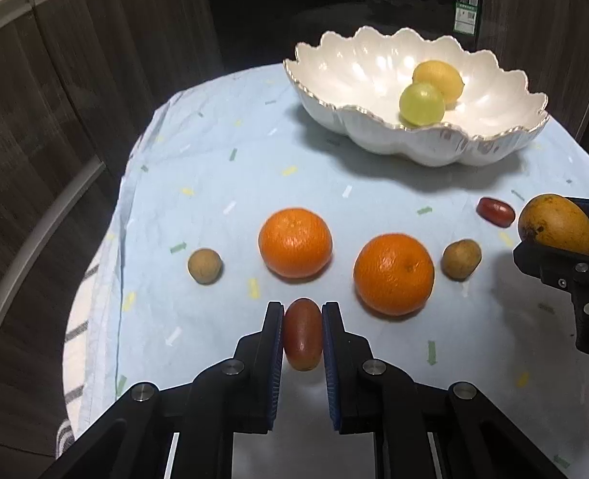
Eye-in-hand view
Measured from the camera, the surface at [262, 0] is 0.481 meters away.
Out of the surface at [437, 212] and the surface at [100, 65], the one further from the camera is the surface at [100, 65].
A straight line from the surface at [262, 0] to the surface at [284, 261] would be 0.611 meters long.
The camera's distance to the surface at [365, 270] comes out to 0.154 meters.
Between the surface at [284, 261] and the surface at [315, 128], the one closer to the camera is the surface at [284, 261].
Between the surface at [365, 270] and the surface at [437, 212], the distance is 0.100 meters.
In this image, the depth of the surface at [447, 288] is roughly 0.171 meters.
